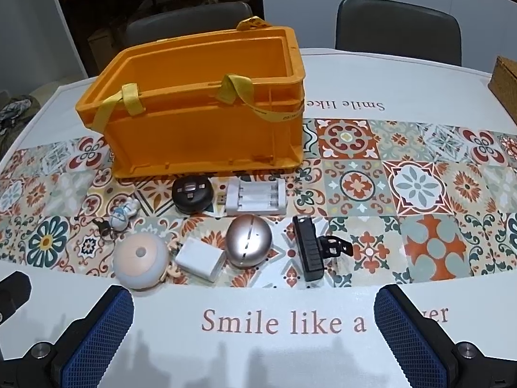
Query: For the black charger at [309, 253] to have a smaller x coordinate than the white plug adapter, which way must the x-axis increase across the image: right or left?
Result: Left.
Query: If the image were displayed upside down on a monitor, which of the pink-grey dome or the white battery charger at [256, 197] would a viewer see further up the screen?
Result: The pink-grey dome.
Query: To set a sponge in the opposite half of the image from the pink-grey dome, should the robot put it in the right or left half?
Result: Right.
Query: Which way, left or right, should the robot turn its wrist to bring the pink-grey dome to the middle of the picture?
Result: Left.
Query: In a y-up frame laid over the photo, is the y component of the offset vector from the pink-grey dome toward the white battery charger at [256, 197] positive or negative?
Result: Positive.
